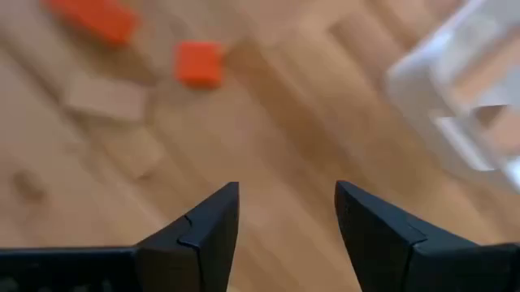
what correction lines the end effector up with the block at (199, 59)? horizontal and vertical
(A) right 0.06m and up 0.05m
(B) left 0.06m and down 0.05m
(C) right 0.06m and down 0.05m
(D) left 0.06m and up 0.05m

(D)

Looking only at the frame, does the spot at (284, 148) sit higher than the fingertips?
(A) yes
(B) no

(A)

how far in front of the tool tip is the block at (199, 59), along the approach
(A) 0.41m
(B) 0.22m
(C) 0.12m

(C)

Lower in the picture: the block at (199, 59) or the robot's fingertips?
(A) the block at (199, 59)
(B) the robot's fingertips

(B)

